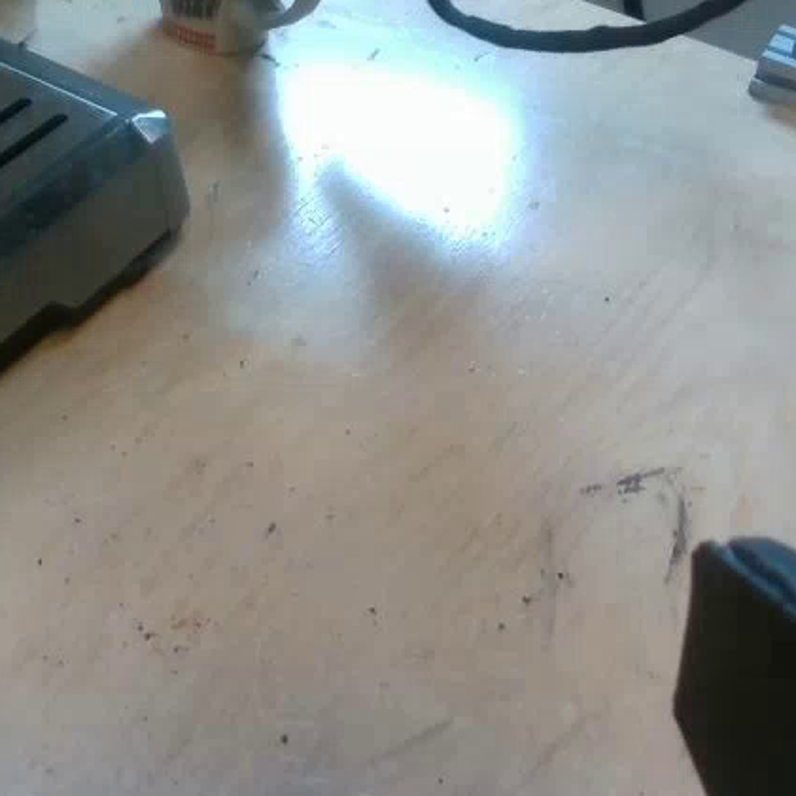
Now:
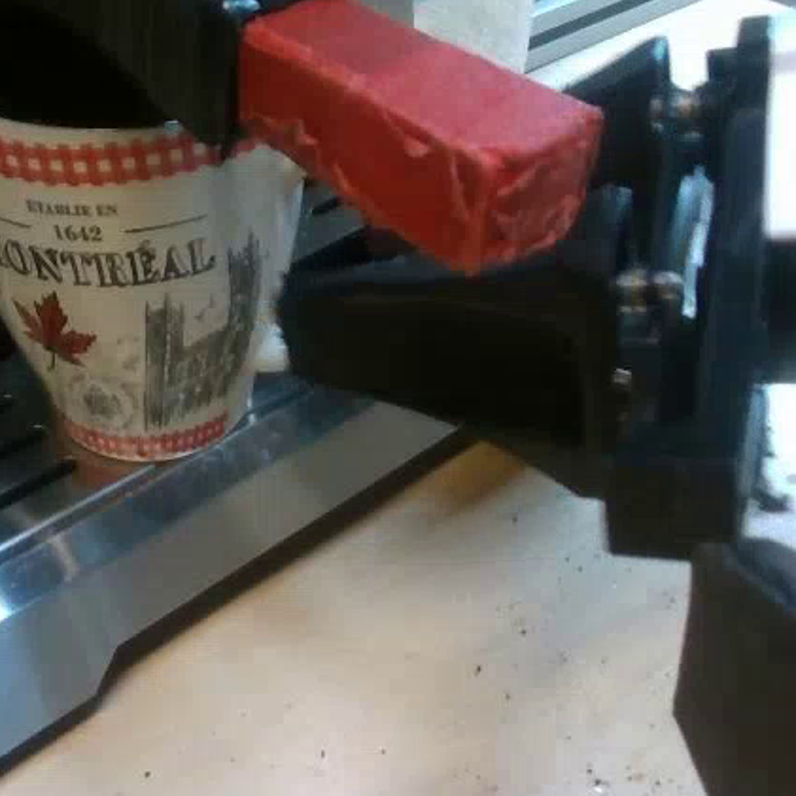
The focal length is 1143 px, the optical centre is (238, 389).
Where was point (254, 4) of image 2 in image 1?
out of view
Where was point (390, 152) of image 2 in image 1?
out of view
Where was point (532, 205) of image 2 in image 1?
out of view
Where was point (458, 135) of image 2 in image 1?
out of view
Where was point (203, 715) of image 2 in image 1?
out of view
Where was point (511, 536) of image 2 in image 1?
[59, 435]
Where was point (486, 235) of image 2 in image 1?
out of view
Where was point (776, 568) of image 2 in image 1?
on the gripper
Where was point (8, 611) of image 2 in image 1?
out of view
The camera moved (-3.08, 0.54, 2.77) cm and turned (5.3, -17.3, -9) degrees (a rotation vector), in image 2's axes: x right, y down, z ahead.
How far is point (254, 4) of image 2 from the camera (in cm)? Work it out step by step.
In image 1: out of view, so can't triangulate
Depth by eye ≈ 15.5 cm
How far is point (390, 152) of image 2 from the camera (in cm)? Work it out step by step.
In image 1: out of view, so can't triangulate
Depth by eye ≈ 13.9 cm
